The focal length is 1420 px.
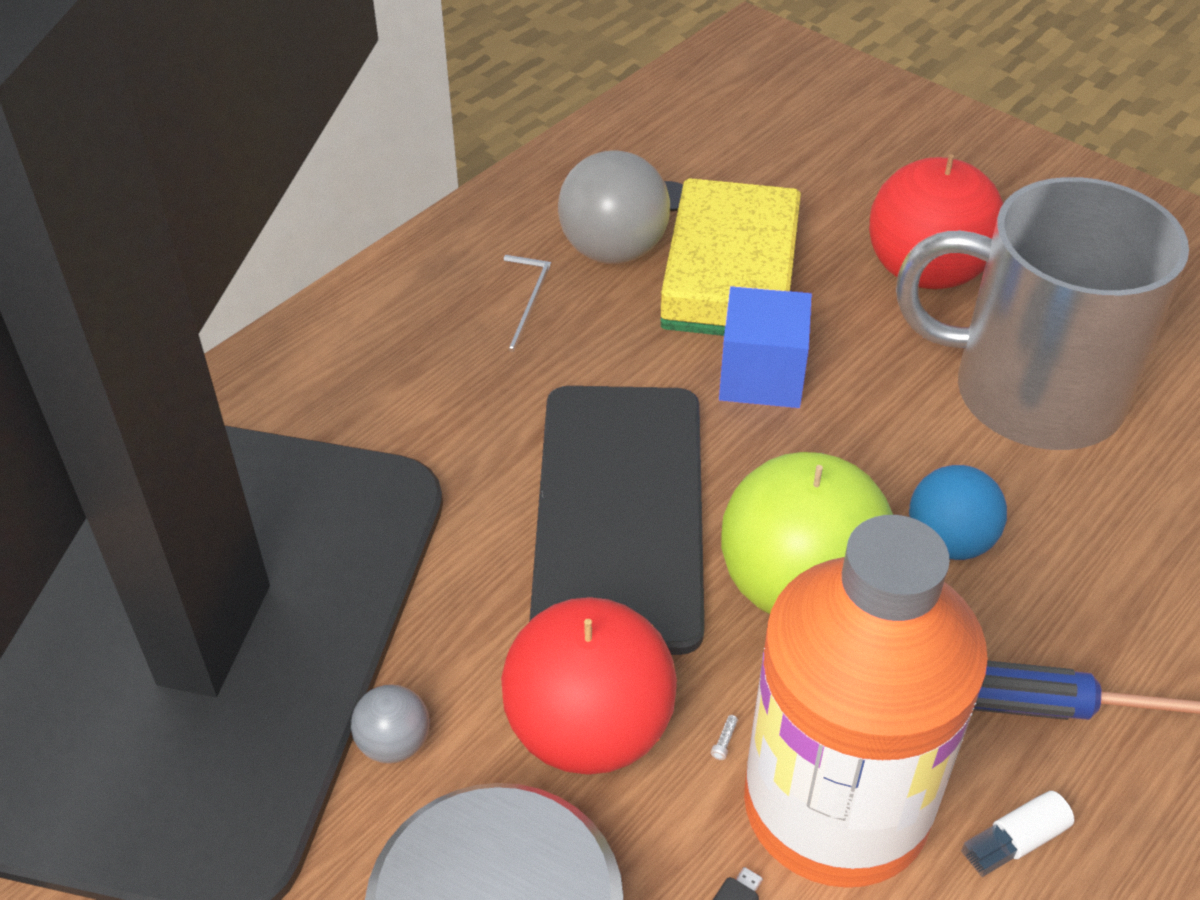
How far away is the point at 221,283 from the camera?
0.552 metres

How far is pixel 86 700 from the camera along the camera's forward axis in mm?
546

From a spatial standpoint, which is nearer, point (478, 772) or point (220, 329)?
point (478, 772)

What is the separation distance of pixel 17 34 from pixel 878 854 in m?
0.367

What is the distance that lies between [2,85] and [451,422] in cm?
32.8

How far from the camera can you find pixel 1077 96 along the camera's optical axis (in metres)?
2.308

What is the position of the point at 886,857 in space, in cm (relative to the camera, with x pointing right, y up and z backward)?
(9.9, -14.0, -49.1)

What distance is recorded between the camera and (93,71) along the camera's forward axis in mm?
389

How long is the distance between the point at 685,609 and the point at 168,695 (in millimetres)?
205

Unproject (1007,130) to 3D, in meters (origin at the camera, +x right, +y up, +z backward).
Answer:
(0.233, 0.183, -0.814)

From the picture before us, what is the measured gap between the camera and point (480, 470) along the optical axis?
2.095 feet

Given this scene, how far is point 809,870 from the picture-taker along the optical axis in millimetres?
501

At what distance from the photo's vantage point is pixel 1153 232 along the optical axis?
24.54 inches

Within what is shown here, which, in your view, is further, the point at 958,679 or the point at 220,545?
the point at 220,545

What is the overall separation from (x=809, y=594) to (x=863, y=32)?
2.168 m

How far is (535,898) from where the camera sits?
0.465 meters

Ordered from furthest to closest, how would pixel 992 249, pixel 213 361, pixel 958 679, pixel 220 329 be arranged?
pixel 220 329 → pixel 213 361 → pixel 992 249 → pixel 958 679
